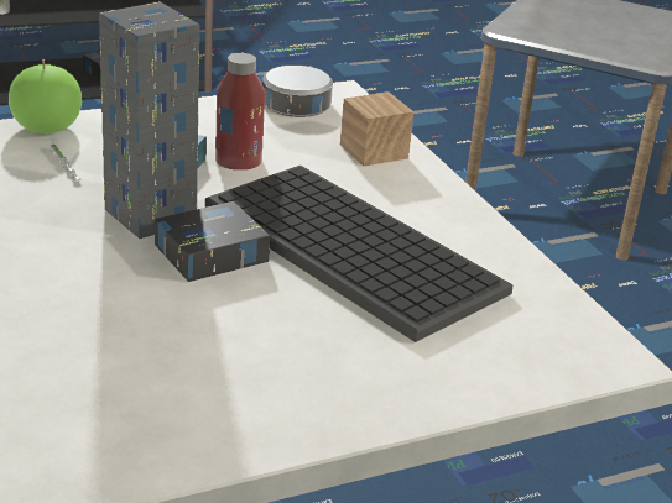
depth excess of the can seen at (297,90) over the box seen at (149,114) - 0.31m
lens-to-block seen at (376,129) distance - 1.34m
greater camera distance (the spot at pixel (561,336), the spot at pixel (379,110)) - the spot at pixel (379,110)
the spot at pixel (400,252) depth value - 1.17m
